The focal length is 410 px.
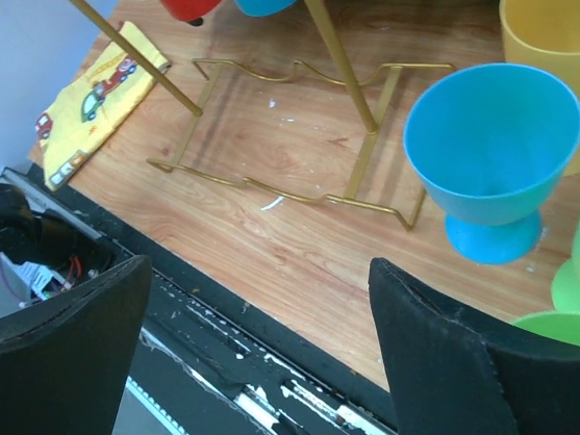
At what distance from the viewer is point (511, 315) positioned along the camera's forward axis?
330 mm

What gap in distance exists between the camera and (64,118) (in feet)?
2.291

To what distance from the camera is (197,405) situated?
0.423 metres

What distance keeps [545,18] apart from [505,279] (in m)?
0.196

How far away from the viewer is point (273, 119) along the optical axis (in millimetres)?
505

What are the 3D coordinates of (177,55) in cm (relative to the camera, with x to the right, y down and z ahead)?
(-17.9, -25.8, 63.5)

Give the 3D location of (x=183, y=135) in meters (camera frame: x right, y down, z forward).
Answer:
(-0.151, -0.116, 0.569)

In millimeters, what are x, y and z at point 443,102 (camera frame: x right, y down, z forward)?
(93, -70, 248)

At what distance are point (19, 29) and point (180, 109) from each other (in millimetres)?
382

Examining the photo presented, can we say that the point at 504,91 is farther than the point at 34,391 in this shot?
Yes

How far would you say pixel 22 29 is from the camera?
0.699 meters

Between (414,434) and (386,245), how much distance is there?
29.7 cm

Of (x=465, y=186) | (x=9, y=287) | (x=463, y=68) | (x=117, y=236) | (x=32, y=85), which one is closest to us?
(x=465, y=186)

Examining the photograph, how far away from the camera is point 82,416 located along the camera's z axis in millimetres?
96

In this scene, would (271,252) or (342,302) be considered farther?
(271,252)

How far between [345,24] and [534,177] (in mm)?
329

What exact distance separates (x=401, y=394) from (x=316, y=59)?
463 millimetres

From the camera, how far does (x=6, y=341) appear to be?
7.1 cm

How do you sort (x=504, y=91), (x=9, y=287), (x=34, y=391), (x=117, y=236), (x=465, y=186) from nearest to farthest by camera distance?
(x=34, y=391), (x=504, y=91), (x=465, y=186), (x=117, y=236), (x=9, y=287)

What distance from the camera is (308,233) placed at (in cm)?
43.3

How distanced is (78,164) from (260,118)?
0.338 metres

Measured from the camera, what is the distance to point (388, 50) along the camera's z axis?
46.2 cm
